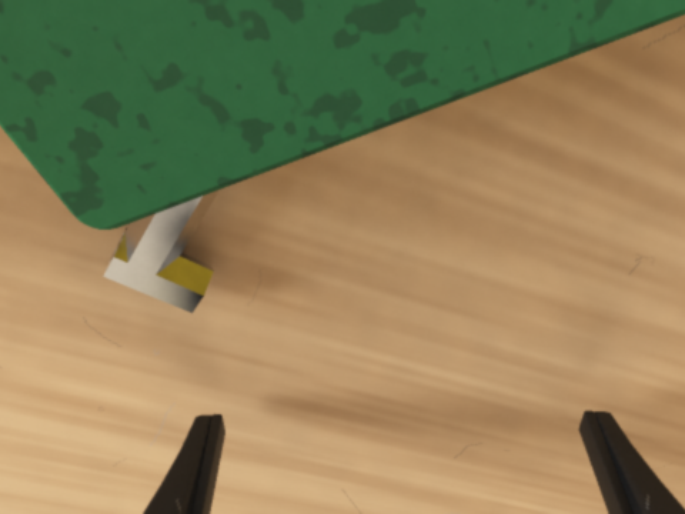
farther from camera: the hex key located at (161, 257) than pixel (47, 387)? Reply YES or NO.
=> NO.
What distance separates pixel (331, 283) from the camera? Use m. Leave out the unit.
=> 0.118
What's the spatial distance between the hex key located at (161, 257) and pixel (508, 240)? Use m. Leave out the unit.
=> 0.060
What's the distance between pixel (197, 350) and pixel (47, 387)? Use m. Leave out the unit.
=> 0.034
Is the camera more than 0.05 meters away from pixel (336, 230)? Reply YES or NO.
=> YES.
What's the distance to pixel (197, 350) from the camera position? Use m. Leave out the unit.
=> 0.128
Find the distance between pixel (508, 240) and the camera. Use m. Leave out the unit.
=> 0.112
